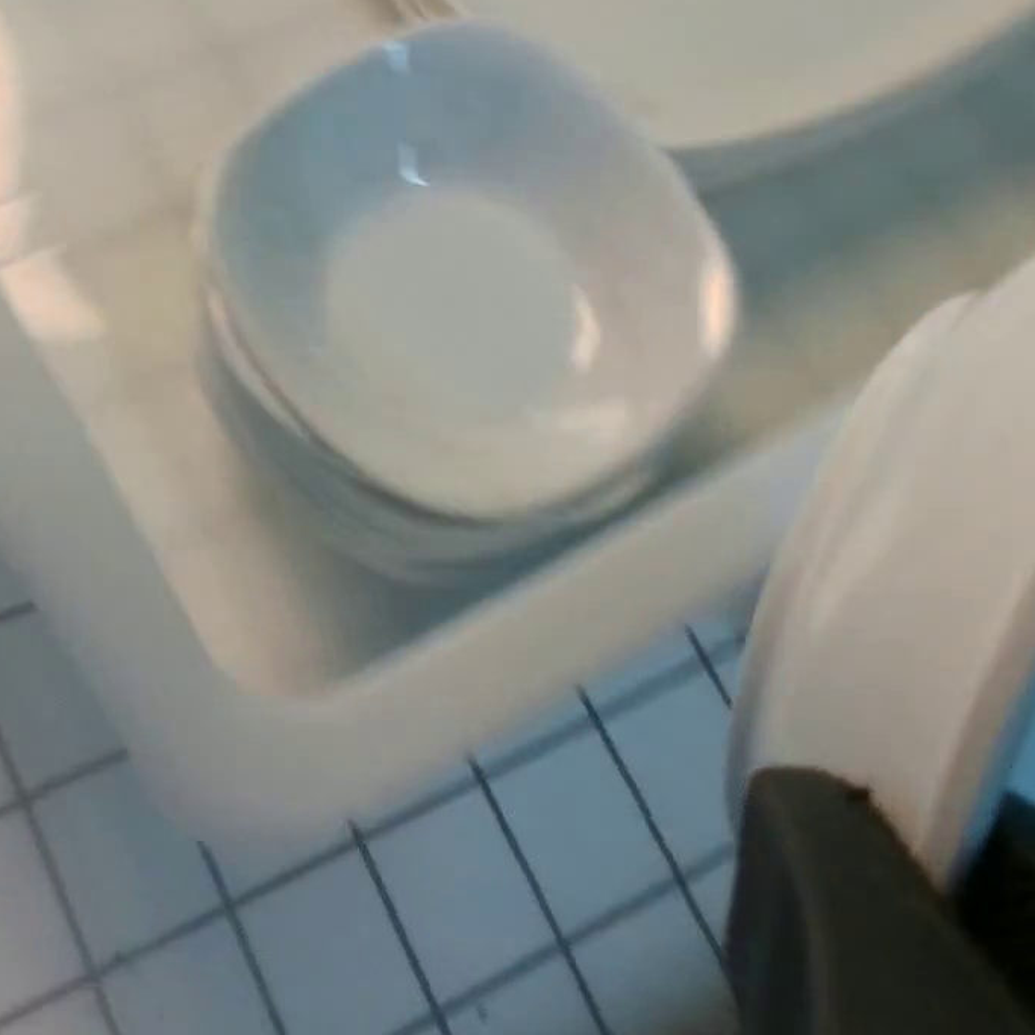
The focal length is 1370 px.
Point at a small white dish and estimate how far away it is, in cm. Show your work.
Pixel: (478, 287)
Edge pixels: (291, 100), (650, 459)
Size in pixels = sqrt((650 - 291)^2 + (459 - 100)^2) = 508 px
Actual size: about 13.7 cm
Depth = focal length * actual size / size in pixels = 1370 * 13.7 / 508 = 36.9 cm
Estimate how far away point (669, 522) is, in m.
0.273
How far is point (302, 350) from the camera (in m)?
0.356
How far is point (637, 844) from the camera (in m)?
0.392
